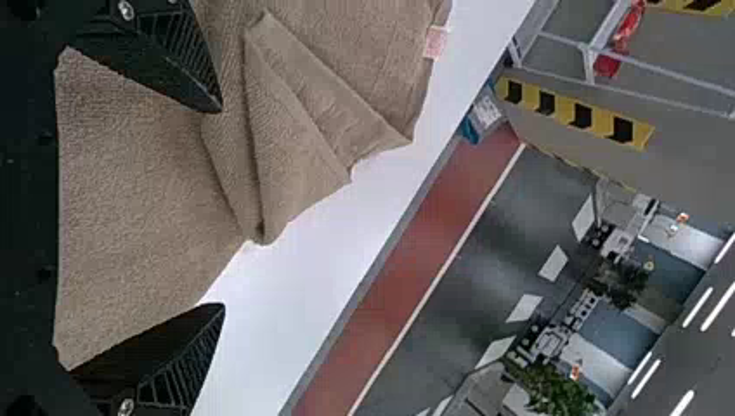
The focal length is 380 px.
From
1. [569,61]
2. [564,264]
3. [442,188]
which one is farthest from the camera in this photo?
[564,264]

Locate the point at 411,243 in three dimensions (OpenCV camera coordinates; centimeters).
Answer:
(23.8, 23.0, 233.2)

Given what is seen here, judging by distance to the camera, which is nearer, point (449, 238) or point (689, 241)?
point (449, 238)

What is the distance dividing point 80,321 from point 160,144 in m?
0.128

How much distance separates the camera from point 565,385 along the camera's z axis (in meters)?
8.085

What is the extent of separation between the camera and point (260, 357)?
16.10 inches

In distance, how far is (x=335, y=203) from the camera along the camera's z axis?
371 millimetres

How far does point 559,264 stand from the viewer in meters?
6.916

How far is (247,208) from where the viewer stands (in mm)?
268

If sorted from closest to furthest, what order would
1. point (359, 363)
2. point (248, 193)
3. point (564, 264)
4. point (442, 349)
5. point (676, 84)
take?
point (248, 193) < point (676, 84) < point (359, 363) < point (442, 349) < point (564, 264)

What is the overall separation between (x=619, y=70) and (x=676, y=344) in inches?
398.97

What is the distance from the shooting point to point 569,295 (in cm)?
1019.1

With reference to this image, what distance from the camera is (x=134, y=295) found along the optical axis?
25.7 cm

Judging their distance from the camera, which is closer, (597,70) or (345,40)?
(345,40)

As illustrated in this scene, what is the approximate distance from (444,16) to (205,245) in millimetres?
280

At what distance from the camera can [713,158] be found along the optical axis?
1532 mm

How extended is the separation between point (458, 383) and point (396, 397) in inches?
96.38

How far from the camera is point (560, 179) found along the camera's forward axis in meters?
4.152

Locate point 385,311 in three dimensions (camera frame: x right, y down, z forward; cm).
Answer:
(8.5, 71.1, 255.5)

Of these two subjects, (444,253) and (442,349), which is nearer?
(444,253)

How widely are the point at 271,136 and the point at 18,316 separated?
168 mm

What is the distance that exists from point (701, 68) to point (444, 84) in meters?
1.883

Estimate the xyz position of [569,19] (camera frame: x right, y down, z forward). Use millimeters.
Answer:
(1032, -981, 1961)
